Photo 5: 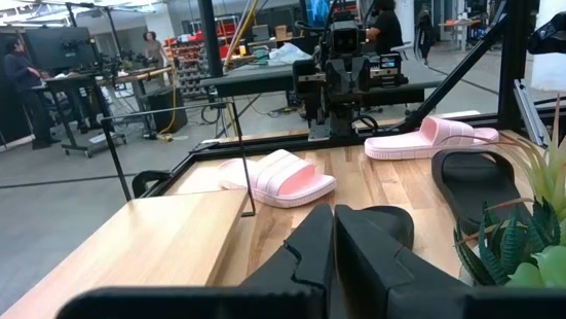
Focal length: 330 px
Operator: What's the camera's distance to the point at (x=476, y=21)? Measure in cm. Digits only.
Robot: 406.2
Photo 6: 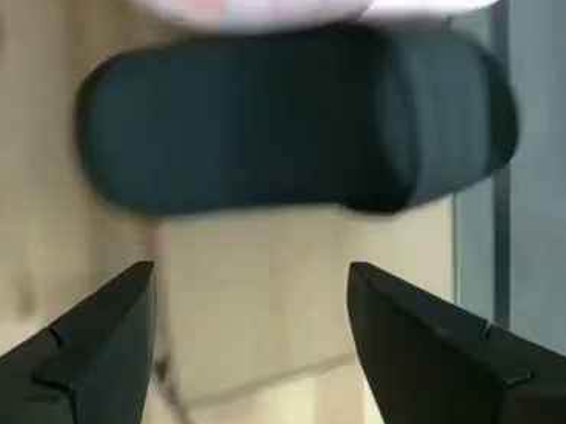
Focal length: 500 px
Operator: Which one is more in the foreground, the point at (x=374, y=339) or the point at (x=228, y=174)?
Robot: point at (x=374, y=339)
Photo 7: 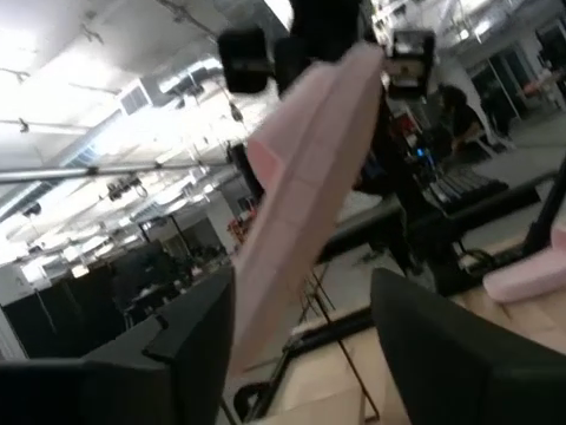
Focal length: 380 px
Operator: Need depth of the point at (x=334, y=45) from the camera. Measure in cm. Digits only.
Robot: 29.1
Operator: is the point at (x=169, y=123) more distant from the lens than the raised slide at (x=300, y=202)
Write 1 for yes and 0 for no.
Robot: 1
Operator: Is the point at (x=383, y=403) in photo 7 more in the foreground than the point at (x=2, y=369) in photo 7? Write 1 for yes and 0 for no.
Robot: 0
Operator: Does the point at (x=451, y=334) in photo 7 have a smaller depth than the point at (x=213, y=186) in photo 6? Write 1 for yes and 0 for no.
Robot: 1
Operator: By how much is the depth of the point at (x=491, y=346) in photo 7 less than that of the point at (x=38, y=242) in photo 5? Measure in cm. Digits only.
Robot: 209.4
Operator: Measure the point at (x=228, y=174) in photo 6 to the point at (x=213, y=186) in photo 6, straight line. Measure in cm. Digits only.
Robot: 1.0
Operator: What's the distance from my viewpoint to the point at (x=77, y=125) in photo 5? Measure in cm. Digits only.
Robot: 390.0
